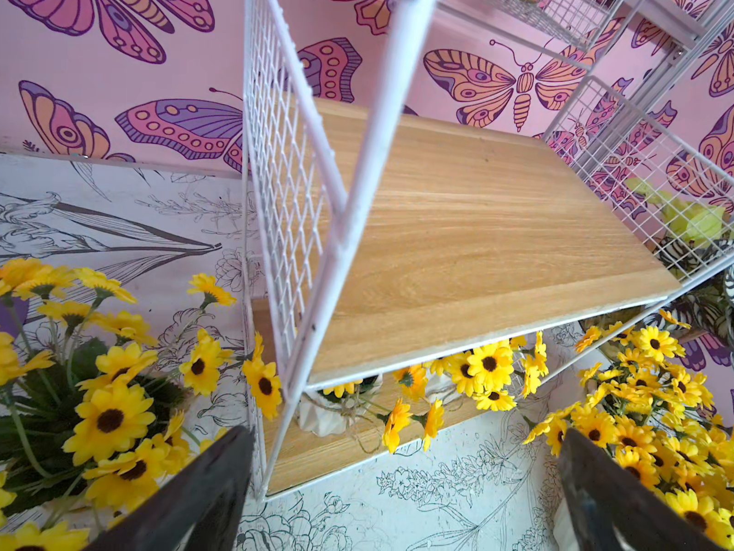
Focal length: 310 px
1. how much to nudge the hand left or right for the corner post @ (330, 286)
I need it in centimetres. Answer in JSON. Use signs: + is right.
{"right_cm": -1.6}
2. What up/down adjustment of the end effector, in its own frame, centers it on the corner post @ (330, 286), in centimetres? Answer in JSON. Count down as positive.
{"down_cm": -5.6}
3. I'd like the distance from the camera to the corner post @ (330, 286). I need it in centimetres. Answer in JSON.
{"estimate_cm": 6.5}
